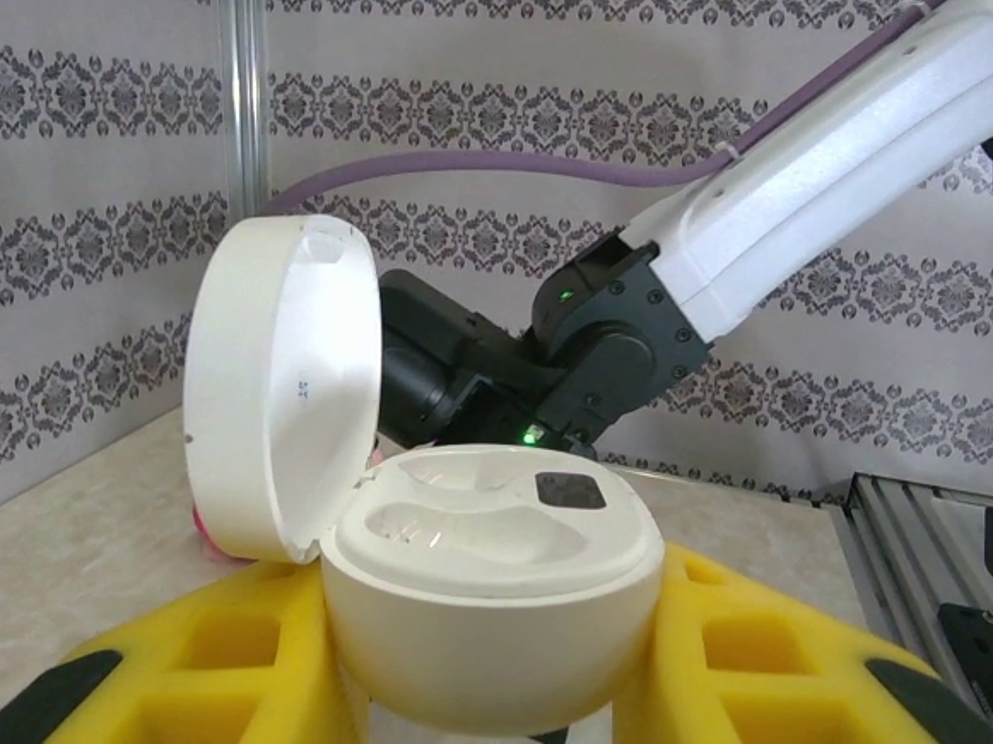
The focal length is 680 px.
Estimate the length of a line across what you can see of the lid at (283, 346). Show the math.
Real span ≈ 3.8 cm
Opposite edges: (273, 560), (290, 217)
Apparent span = sqrt((290 - 273)^2 + (560 - 217)^2) = 343 px
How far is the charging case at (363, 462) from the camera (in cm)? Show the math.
Real span ≈ 5.8 cm
Opposite edges: (195, 305), (613, 697)
Apparent span = sqrt((613 - 195)^2 + (697 - 305)^2) = 573 px
Distance from the camera = focal length * real span / apparent span = 680 * 5.8 / 573 = 6.9 cm
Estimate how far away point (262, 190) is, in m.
0.820
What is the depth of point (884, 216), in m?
0.640
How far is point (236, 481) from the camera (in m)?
0.066
